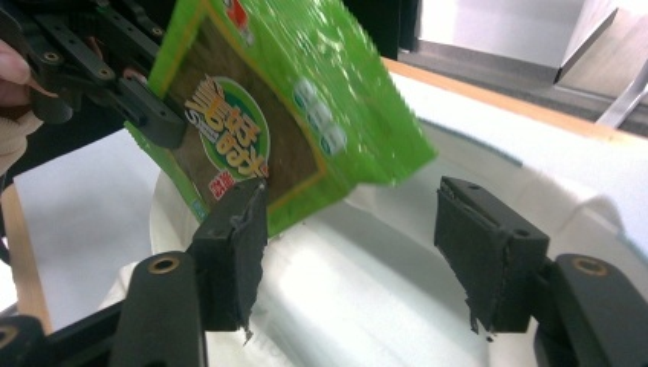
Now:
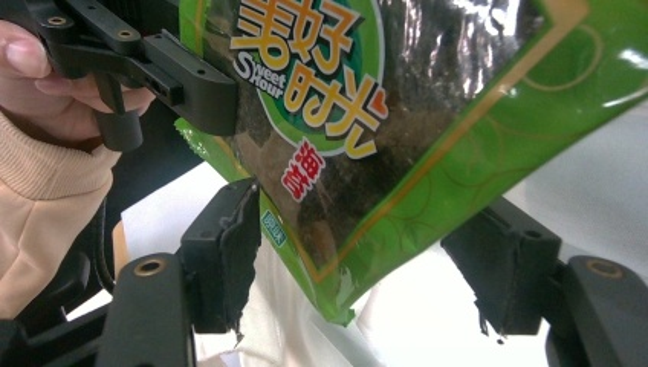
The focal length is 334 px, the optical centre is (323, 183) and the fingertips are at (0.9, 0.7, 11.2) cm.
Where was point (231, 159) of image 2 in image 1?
[173, 163]
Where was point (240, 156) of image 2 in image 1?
[181, 163]
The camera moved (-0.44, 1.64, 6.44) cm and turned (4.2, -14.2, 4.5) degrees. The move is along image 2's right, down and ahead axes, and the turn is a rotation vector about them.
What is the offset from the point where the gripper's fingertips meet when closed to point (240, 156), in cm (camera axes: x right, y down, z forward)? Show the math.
Same point in image 1: (181, 163)
Lens distortion: small
Without the rotation = (181, 163) rotated by (-4.2, 14.2, -4.5) degrees = (271, 195)
Shift in y = 195 - 156 = 39 px
Pixels from centre = 195 - 183 = 12 px
Depth = (focal length · move down - pixels from centre · move ahead) / shift = (334 · 1.64 - 12 · 6.44) / 39 = (547.76 - 77.28) / 39 = 470.48 / 39 = 12.1 cm
Right of the camera = (x - centre x) · depth / focal length = (240 - 323) · 12.1 / 334 = -3.0 cm
Down from the camera = (y - centre y) · depth / focal length = (156 - 183) · 12.1 / 334 = -1.0 cm
Offset = (right, down, depth) - fingertips = (-3.0, -1.0, 12.1) - (0.9, 0.7, 11.2) = (-3.9, -1.7, 0.9) cm
Between the fingers? maybe
